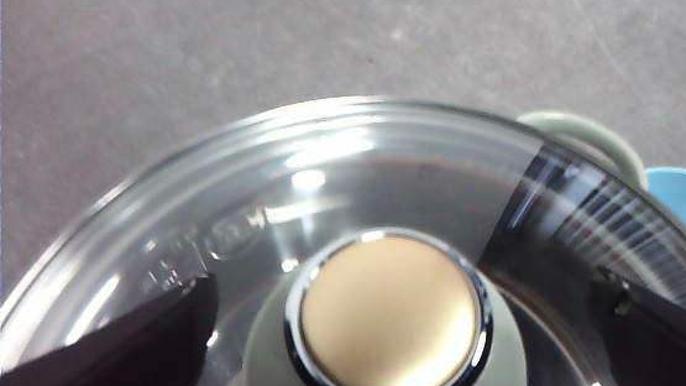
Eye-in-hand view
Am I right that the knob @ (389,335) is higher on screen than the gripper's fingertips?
No
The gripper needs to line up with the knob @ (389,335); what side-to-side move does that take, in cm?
Left by 0.3 cm
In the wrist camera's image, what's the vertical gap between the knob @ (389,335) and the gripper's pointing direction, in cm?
Down by 0.3 cm
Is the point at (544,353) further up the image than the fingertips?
No
